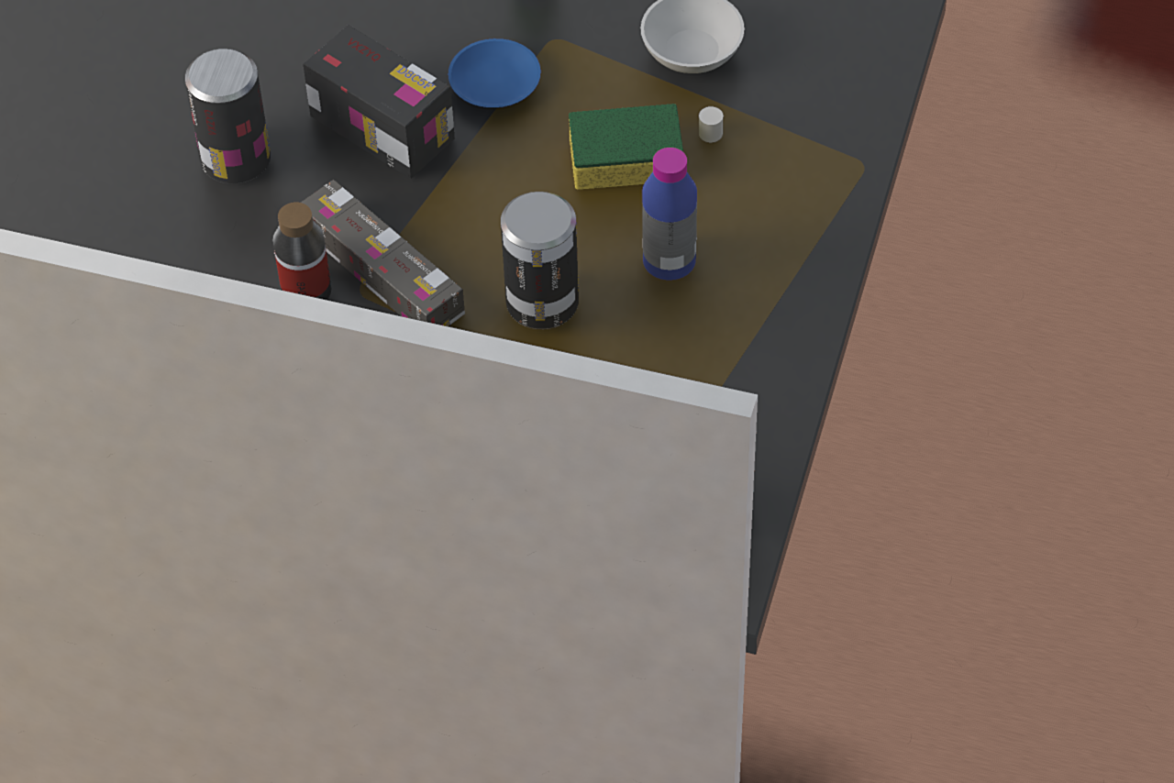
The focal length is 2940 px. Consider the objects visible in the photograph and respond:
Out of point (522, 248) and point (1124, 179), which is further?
point (1124, 179)

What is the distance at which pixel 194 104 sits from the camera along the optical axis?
105.47 inches

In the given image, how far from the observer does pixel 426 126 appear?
2.73 meters

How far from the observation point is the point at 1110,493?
11.510 feet

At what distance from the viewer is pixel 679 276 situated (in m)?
2.68

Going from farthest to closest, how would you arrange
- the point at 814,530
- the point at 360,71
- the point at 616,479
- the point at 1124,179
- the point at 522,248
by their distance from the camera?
the point at 1124,179 → the point at 814,530 → the point at 360,71 → the point at 522,248 → the point at 616,479

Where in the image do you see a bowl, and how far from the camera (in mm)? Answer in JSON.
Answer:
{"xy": [692, 33], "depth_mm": 2856}

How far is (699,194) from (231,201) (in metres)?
0.44

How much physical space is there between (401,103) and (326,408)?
2.052 feet

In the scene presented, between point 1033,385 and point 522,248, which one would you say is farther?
point 1033,385

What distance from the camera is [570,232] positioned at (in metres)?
2.56

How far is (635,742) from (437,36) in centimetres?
79.5

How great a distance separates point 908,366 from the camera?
11.895 ft

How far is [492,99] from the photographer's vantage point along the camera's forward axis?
2.81m

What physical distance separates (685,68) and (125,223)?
54.8cm

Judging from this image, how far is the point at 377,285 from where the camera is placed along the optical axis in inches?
104.79

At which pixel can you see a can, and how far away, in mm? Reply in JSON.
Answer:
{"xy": [540, 259], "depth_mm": 2565}

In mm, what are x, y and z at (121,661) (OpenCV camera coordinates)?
(-407, 236, 2571)

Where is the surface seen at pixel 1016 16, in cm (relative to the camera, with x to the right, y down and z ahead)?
(58.0, -50.5, 396.8)
